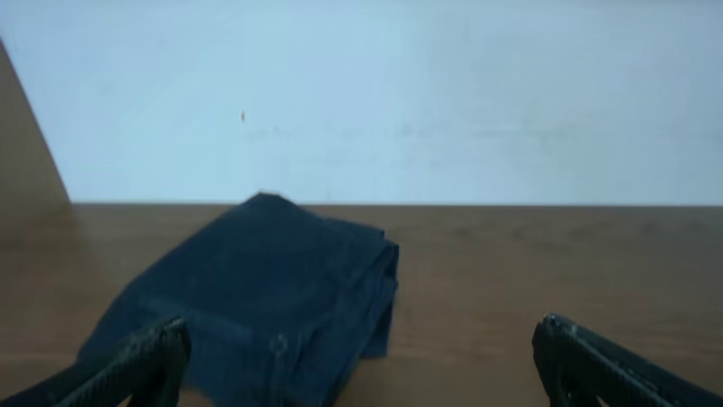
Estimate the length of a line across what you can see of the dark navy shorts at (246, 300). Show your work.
True size ≈ 26.7 cm
Opposite edges: (150, 268), (385, 346)
Apparent size = √((385 − 150)² + (346 − 268)²) = 248 px
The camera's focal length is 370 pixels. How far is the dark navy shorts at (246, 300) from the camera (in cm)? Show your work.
Depth = focal length × true size / apparent size = 370 × 26.7 / 248 = 39.8 cm
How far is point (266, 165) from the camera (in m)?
0.64
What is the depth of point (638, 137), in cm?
63.6
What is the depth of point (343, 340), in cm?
34.8
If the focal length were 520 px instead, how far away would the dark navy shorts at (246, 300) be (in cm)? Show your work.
Depth = focal length × true size / apparent size = 520 × 26.7 / 248 = 56.0 cm
